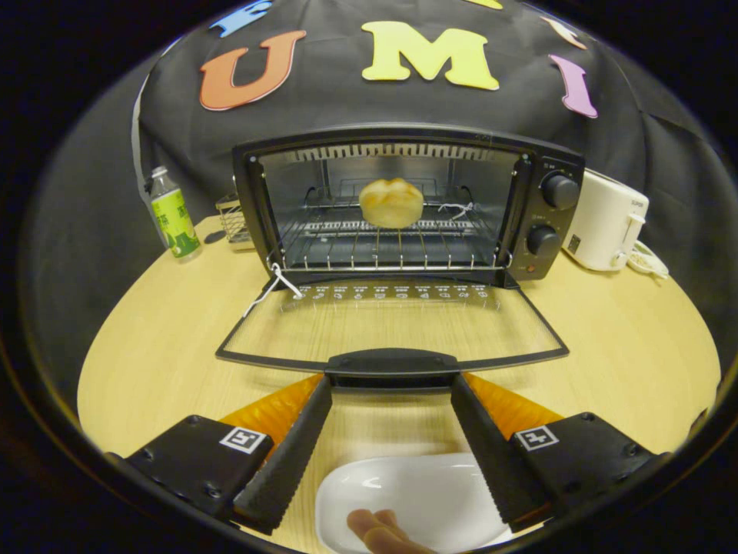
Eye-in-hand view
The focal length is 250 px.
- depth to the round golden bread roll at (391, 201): 0.23m
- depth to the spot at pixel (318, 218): 0.33m
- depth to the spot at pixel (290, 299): 0.27m
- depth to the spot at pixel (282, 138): 0.17m
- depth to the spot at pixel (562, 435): 0.05m
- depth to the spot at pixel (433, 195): 0.39m
